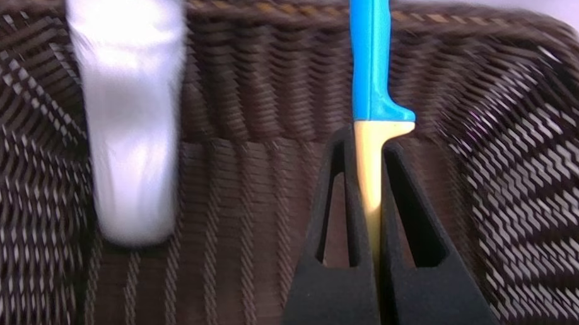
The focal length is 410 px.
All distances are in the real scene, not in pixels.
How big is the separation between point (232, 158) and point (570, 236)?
0.642 feet

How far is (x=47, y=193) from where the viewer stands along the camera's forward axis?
0.220 metres

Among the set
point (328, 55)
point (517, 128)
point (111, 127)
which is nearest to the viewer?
point (111, 127)

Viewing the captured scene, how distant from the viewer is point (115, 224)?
20.2cm

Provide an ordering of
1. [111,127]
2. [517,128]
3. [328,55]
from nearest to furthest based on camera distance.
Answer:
[111,127]
[328,55]
[517,128]

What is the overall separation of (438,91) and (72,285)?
0.227 meters

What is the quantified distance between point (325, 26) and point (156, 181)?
0.108 m

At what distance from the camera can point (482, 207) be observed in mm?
252

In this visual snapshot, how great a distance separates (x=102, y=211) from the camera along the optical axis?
20.3 cm

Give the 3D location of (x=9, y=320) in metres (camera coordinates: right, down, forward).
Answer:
(-0.116, 0.066, 0.181)

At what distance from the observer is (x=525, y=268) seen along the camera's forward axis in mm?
219

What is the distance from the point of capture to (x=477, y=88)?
0.229m

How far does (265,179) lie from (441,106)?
0.118 meters

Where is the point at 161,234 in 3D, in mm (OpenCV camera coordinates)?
(-65, 37, 214)

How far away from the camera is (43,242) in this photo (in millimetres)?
209

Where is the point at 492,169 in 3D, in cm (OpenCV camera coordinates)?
(13.0, 0.5, 24.8)

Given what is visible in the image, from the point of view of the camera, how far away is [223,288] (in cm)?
23.4

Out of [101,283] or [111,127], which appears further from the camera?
[101,283]

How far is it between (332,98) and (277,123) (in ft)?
0.128

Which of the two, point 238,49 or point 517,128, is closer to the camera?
point 238,49

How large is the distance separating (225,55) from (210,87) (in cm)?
2.7

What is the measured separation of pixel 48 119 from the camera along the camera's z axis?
217 millimetres

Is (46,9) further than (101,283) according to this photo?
No
